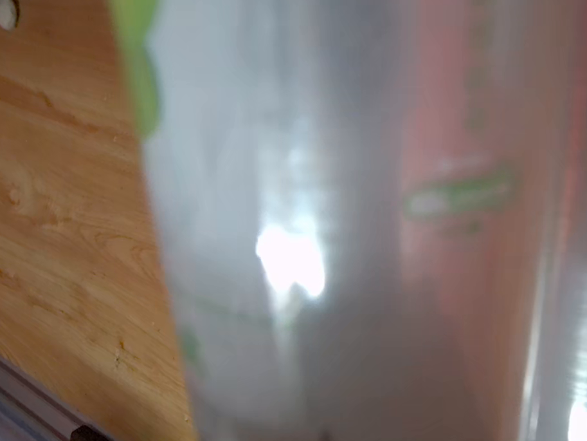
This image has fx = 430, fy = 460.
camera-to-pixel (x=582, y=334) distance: 0.11 meters
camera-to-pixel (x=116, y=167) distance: 0.38 meters
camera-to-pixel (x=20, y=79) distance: 0.44 meters
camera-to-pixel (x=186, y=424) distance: 0.39 meters
